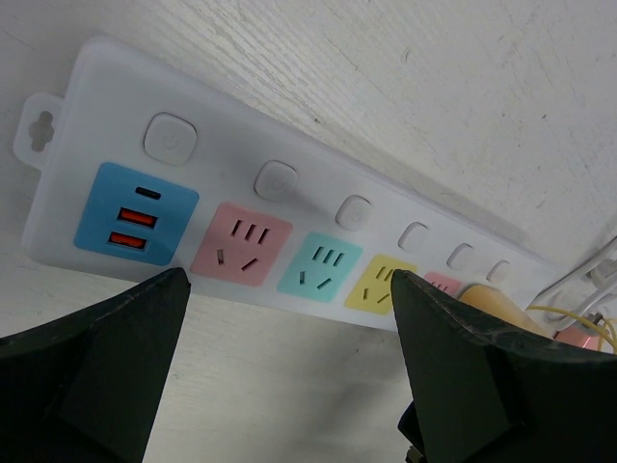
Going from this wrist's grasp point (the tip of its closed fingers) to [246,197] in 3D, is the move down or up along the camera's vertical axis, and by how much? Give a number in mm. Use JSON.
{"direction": "up", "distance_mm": 31}

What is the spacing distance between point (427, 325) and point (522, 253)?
0.564 feet

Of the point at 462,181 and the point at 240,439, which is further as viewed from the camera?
the point at 240,439

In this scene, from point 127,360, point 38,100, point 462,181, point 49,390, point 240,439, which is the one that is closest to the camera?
point 49,390

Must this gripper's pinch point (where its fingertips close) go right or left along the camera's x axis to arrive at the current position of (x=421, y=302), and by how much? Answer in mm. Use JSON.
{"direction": "right", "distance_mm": 42}

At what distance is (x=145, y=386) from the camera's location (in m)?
0.112

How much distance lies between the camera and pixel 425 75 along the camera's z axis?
0.604 feet

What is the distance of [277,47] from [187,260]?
93mm

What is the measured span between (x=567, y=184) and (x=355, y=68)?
0.201 metres

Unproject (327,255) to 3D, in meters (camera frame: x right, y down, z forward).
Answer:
(0.012, 0.009, 0.177)

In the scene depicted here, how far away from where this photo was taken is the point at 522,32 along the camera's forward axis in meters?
0.193

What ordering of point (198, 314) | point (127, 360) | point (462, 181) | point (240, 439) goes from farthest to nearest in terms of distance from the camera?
point (240, 439), point (462, 181), point (198, 314), point (127, 360)

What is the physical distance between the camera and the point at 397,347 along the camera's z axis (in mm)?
291

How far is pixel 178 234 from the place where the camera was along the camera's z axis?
14.2cm

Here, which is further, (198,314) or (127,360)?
(198,314)

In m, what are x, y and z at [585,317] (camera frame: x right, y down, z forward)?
(0.297, 0.086, 0.391)

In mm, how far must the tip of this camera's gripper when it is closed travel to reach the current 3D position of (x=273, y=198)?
32

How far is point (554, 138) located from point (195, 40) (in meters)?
0.228

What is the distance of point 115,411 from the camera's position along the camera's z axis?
0.094 m

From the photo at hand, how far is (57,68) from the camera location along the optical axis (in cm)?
12.9

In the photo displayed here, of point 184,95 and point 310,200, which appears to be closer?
point 184,95

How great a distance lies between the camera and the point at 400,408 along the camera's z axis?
0.340 metres

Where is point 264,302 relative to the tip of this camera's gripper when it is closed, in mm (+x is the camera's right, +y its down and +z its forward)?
(-12, 15, 27)

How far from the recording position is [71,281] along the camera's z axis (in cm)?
16.7

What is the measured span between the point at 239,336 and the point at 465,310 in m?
0.152

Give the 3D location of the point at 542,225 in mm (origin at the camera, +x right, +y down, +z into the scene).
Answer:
(183, -8, 284)

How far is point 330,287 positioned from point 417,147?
0.293ft
